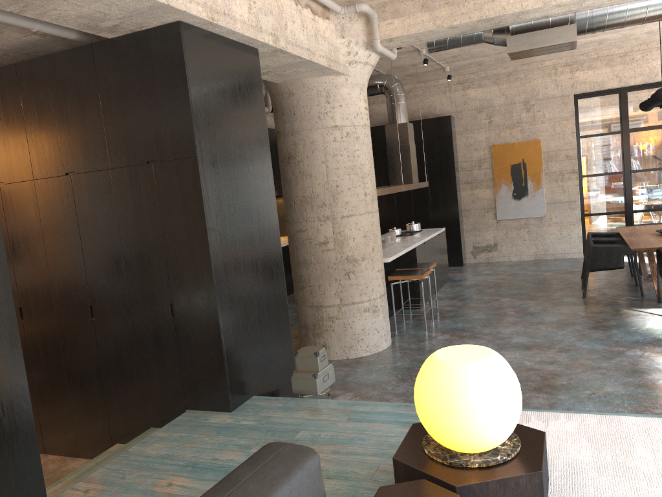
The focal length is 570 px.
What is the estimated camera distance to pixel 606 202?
11.0 m

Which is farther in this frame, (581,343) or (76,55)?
(581,343)

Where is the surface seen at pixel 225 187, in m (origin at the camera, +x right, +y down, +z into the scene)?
(-0.73, -0.42, 3.96)

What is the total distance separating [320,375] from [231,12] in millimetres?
2582

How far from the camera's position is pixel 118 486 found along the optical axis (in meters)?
3.00

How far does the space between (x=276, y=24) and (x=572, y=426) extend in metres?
3.54

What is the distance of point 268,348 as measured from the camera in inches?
173

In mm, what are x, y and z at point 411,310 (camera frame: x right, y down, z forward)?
(1154, 895, 8223)

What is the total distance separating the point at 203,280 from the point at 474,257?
29.4 ft

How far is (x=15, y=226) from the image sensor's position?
4.39 metres

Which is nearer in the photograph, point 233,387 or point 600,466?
point 600,466

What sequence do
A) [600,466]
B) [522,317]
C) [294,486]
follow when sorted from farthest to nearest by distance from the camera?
[522,317]
[600,466]
[294,486]

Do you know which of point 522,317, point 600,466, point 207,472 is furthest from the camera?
point 522,317

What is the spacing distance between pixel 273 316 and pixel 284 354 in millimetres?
357

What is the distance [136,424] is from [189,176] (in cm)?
190

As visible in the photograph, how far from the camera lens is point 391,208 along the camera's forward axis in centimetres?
1201

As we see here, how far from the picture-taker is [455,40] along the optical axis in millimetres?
6448

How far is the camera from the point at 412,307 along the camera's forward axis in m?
7.54

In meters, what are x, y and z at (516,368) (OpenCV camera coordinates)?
(1.76, 1.13, 5.42)

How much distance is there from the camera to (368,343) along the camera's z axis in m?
6.33

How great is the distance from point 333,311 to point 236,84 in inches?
114

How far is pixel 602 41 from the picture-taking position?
9559 millimetres

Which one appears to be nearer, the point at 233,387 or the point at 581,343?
the point at 233,387
